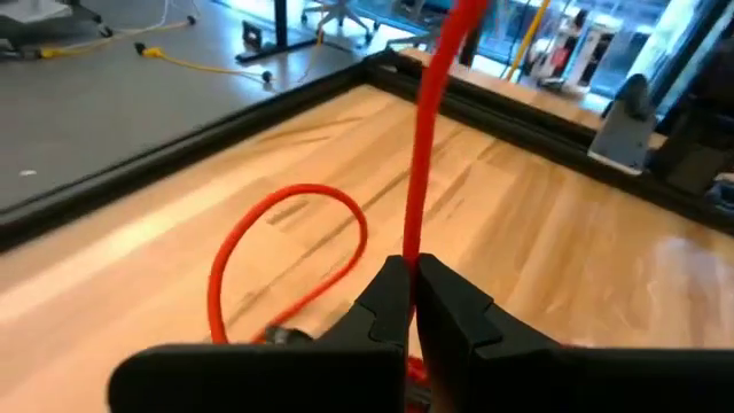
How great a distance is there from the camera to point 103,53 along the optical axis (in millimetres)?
2294

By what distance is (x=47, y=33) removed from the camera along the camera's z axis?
2.313 meters

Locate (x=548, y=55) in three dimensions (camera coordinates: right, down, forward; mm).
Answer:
(1280, -1110, 2646)

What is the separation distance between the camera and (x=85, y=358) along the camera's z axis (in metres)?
0.191

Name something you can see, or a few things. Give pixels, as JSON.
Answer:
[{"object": "thin red wire", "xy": [419, 149]}]

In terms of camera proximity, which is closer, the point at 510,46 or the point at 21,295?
the point at 21,295

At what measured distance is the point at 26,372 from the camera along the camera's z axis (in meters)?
0.183

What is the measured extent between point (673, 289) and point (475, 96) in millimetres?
289

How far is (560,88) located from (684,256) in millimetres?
2717

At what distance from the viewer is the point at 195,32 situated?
2725 millimetres

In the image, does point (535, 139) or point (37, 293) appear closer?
point (37, 293)

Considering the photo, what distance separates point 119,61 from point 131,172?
251.7 cm

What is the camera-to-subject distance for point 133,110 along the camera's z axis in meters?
1.848

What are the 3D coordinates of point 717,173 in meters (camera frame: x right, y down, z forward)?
(0.308, -0.032, 0.326)

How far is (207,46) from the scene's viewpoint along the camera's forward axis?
2.553m

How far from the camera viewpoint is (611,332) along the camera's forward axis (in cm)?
24.3

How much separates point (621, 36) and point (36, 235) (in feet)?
10.488

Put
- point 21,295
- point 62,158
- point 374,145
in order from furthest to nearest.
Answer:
point 62,158 > point 374,145 > point 21,295
